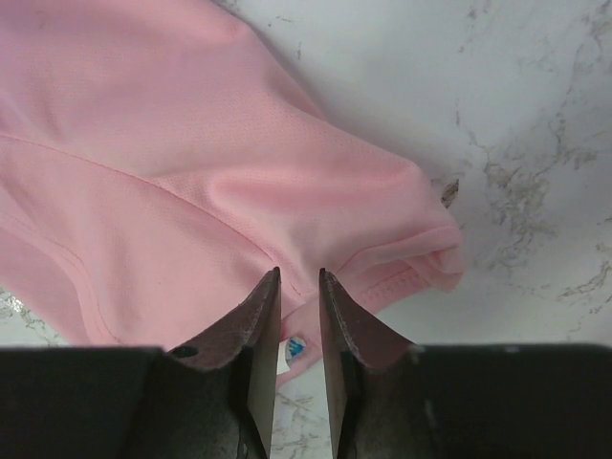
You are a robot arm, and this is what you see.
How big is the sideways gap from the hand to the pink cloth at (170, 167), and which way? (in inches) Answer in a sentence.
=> Lining my fingers up with the pink cloth at (170, 167) takes a sideways move of 2.3 inches left.
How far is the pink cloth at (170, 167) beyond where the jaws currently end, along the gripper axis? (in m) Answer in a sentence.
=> Along the tool axis, the pink cloth at (170, 167) sits beyond the tool tip by 0.049 meters.
